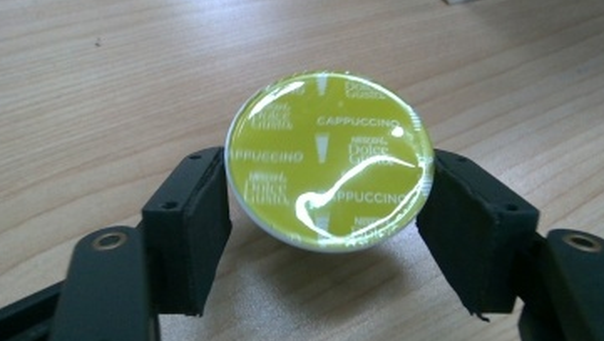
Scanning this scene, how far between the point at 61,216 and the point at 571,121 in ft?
0.654

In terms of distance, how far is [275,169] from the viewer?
8.6cm

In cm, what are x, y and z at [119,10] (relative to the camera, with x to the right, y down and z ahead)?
(-9.0, -7.9, 18.0)

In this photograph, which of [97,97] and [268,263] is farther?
[97,97]

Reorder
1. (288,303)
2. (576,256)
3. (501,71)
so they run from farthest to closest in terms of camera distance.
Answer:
(501,71)
(288,303)
(576,256)

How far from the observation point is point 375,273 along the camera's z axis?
0.372 ft

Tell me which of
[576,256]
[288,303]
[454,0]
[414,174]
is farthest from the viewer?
[454,0]

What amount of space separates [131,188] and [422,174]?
3.82 inches

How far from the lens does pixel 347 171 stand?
8.5 centimetres

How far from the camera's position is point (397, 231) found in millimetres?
81

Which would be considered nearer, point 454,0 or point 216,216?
point 216,216

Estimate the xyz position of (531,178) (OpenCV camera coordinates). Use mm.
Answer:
(86, 3, 136)

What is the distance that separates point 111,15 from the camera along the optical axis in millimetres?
178

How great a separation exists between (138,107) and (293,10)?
0.302ft

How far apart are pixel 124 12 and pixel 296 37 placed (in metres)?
0.086

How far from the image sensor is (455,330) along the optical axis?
0.105 m

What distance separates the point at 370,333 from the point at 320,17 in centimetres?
14.8

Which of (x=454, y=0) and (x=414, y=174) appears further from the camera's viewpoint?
(x=454, y=0)

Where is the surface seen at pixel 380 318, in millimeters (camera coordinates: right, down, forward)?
(23, 44, 106)

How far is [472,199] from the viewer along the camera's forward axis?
3.02 inches

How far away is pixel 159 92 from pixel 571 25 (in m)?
0.207

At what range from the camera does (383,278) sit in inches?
4.43

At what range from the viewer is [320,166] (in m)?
0.085
